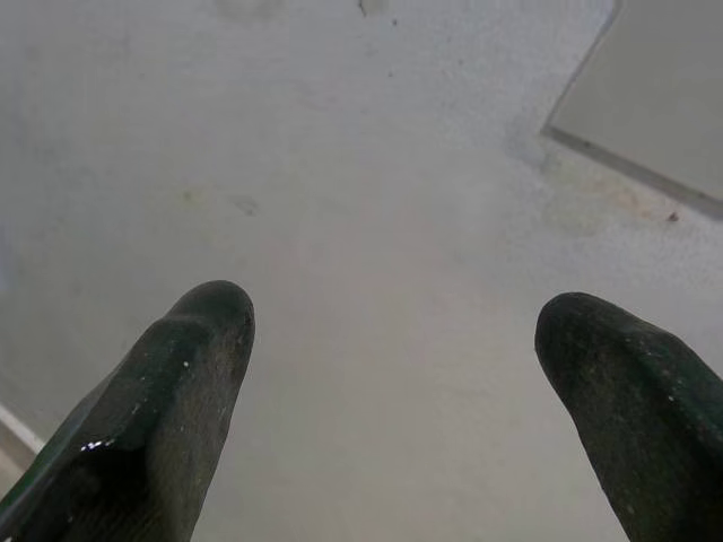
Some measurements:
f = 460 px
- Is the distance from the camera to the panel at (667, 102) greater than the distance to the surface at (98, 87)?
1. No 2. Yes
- 1. No
